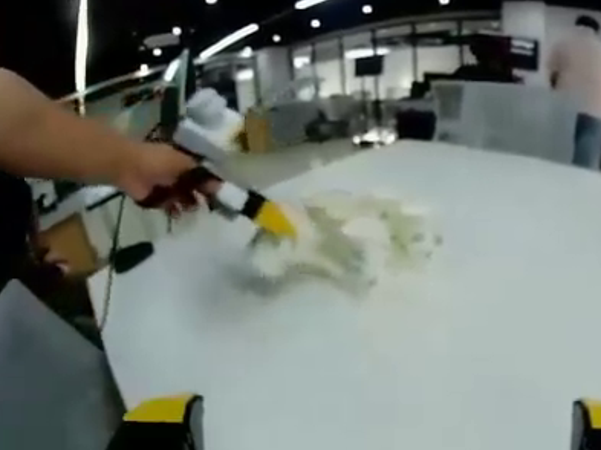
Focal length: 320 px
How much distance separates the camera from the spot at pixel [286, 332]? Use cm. about 33.9 centimeters
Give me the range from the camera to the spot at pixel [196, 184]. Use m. about 0.345 meters
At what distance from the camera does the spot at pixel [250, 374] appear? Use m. about 0.293 meters
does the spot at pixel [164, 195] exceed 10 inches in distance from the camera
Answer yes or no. yes
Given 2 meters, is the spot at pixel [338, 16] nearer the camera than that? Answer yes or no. no
